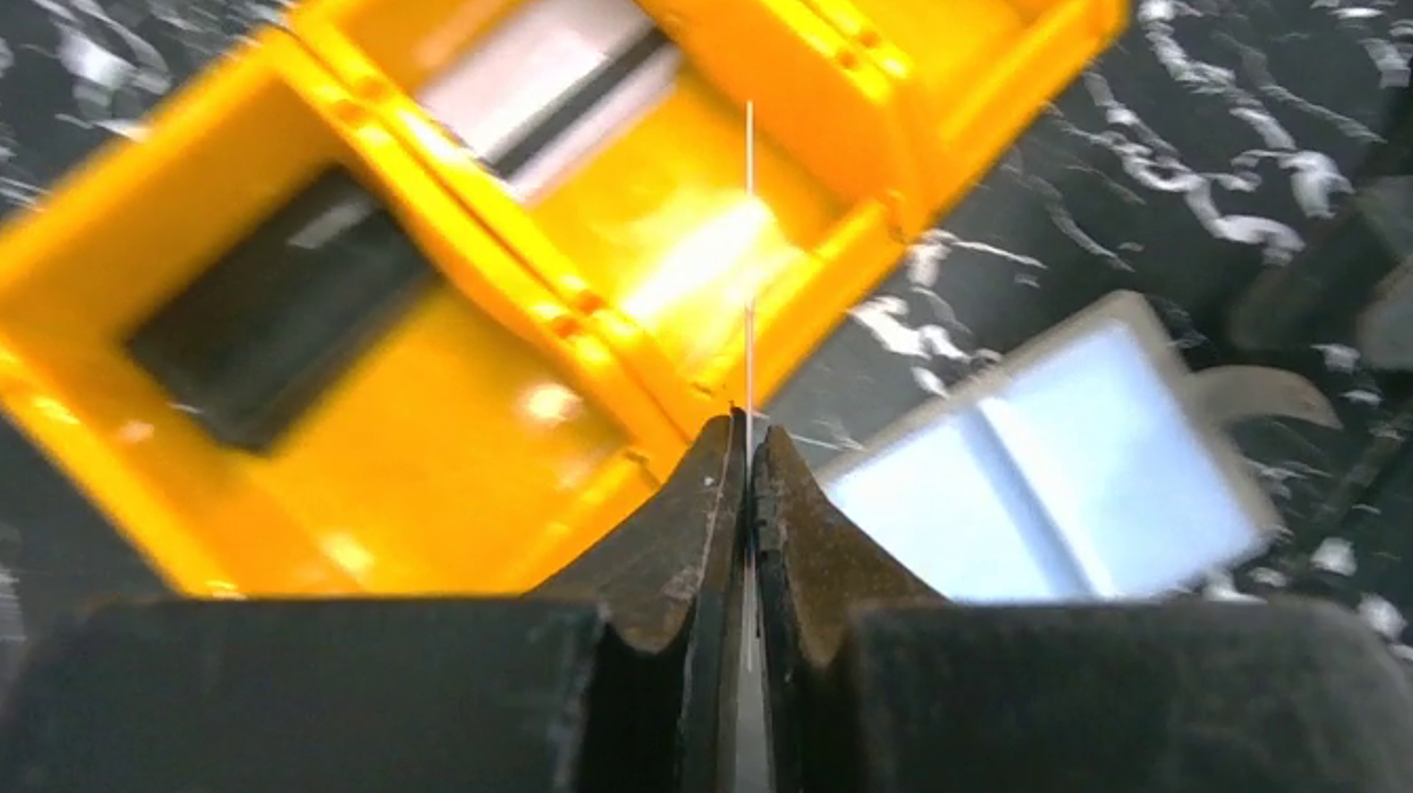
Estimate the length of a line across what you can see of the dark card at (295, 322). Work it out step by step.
Actual size ≈ 5.5 cm
Edges: (230, 249), (341, 374)
Size in pixels = √((341 − 230)² + (374 − 249)²) = 167 px
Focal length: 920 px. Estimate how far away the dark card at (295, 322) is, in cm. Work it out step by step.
Depth = focal length × actual size ÷ size in pixels = 920 × 5.5 ÷ 167 = 30.3 cm
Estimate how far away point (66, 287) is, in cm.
25.6
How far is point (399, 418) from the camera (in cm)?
31.7
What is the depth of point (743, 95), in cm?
34.7
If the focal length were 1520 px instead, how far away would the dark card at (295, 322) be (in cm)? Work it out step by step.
Depth = focal length × actual size ÷ size in pixels = 1520 × 5.5 ÷ 167 = 50.1 cm
